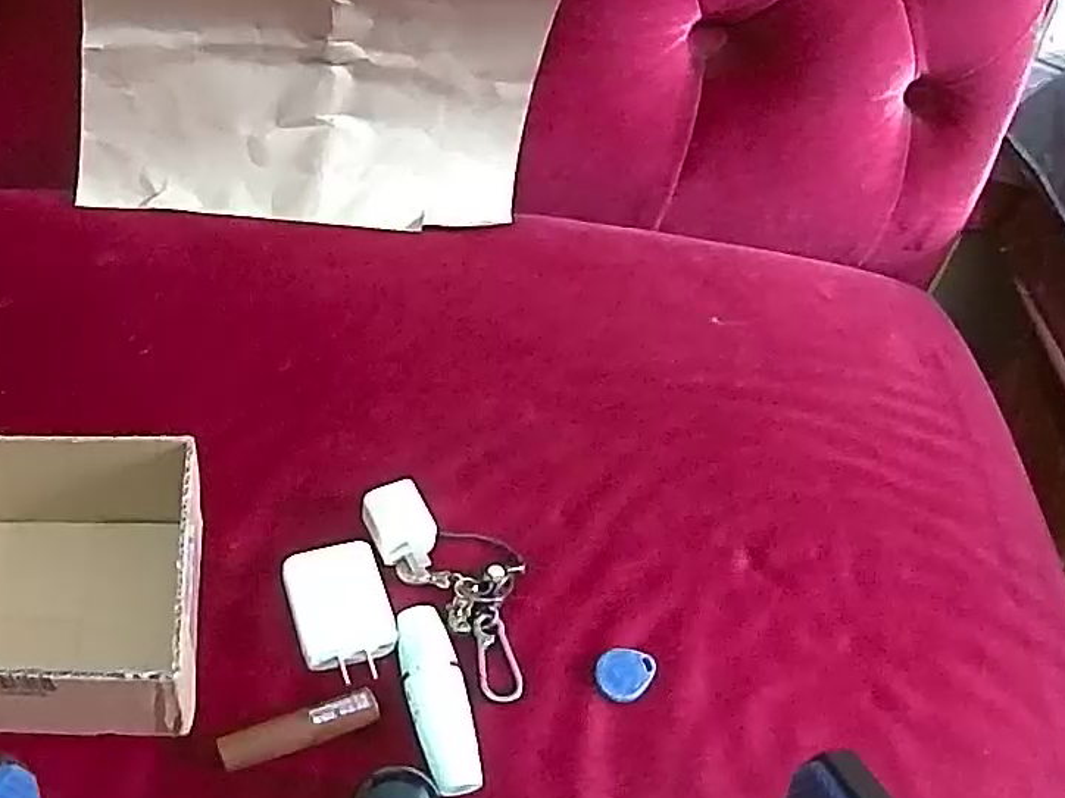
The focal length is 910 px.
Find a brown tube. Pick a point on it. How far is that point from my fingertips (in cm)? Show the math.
Where the fingertips would meet: pixel (428, 746), depth ≈ 12.9 cm
Brown tube: pixel (343, 714), depth ≈ 38.6 cm
Forward = object depth − fingertip depth = 38.6 − 12.9 = 25.7 cm
Right of the fingertips ≈ -3.5 cm
Down from the fingertips ≈ 5.8 cm
Total distance = √(forward² + right² + down²) = √(25.7² + (-3.5)² + 5.8²) = 26.6 cm
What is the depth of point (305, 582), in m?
0.411
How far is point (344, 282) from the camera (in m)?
0.556
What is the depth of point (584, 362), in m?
0.537
